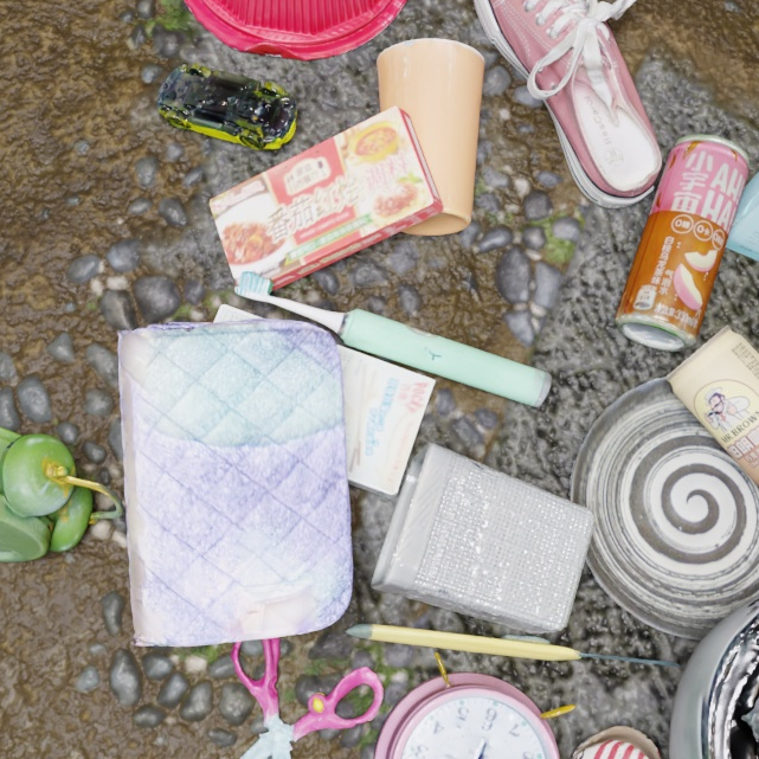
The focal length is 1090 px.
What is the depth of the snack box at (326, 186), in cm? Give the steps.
Edge pixels: (222, 251), (424, 158)
True span across the line of sight ≈ 15.2 cm
Span in pixels = √((424 - 222)² + (251 - 158)²) = 222 px
Distance from the camera = focal length × true span / span in pixels = 1090 × 15.2 / 222 = 74.6 cm
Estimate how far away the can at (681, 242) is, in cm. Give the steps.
Edge pixels: (718, 137), (648, 347)
True span across the line of sight ≈ 15.6 cm
Span in pixels = √((718 - 648)² + (347 - 137)²) = 221 px
Distance from the camera = focal length × true span / span in pixels = 1090 × 15.6 / 221 = 76.9 cm
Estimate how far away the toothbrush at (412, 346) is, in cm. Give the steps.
Edge pixels: (236, 287), (548, 394)
True span across the line of sight ≈ 22.4 cm
Span in pixels = √((548 - 236)² + (394 - 287)²) = 330 px
Distance from the camera = focal length × true span / span in pixels = 1090 × 22.4 / 330 = 74.0 cm
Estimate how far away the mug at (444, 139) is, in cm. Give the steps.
Edge pixels: (429, 38), (429, 236)
True span across the line of sight ≈ 14.1 cm
Span in pixels = 236 - 38 = 198 px
Distance from the camera = focal length × true span / span in pixels = 1090 × 14.1 / 198 = 77.6 cm
